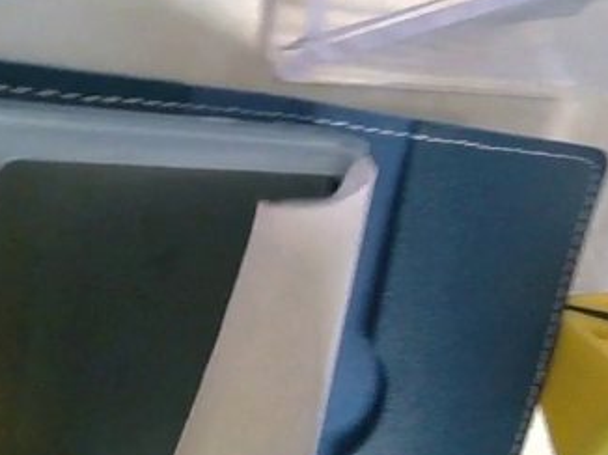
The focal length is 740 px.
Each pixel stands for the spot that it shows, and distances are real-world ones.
- Measure pixel x=286, y=411 to pixel x=23, y=248, straight line. Round it. Answer in a sentence.
- From pixel x=286, y=411 to pixel x=23, y=248 it is 2 inches.
- Measure pixel x=207, y=185 to pixel x=10, y=49, straight line. Round it. Answer in a sentence.
- From pixel x=207, y=185 to pixel x=10, y=49 it is 1 inch.
- Measure pixel x=539, y=385 to the dark credit card located at x=109, y=338, straight line. Round it. Answer in a sentence.
- From pixel x=539, y=385 to the dark credit card located at x=109, y=338 it is 4 inches.
- Which object, the dark credit card located at x=109, y=338 or pixel x=539, y=385, has more distance to the camera? Answer in a sentence.
- Of the dark credit card located at x=109, y=338 and pixel x=539, y=385, the one sitting further away is pixel x=539, y=385.
- When you look at this photo, can you tell me which of the two, pixel x=286, y=411 or pixel x=112, y=288, is positioned farther away from the camera that took it? Answer in a sentence.
- Between pixel x=286, y=411 and pixel x=112, y=288, the object deeper in the scene is pixel x=286, y=411.
- When you look at this picture and think about how far things are from the camera, which would you say is nearer, pixel x=284, y=444 or pixel x=10, y=49? Answer in a sentence.
- Weighing pixel x=284, y=444 against pixel x=10, y=49 for camera distance, the nearer is pixel x=10, y=49.
